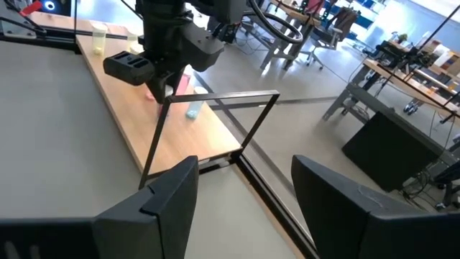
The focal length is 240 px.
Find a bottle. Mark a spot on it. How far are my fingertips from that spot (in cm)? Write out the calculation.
Where the fingertips would meet: at (251, 168), depth ~ 10.9 cm
Bottle: at (99, 28), depth ~ 46.6 cm
Forward = object depth - fingertip depth = 46.6 - 10.9 = 35.7 cm
Right of the fingertips ~ -27.0 cm
Down from the fingertips ~ -21.8 cm
Distance = sqrt(forward**2 + right**2 + down**2) = sqrt(35.7**2 + (-27.0)**2 + (-21.8)**2) = 49.8 cm
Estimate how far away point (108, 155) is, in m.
0.38
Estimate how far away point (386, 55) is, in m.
2.45
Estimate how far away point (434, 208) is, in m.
2.31
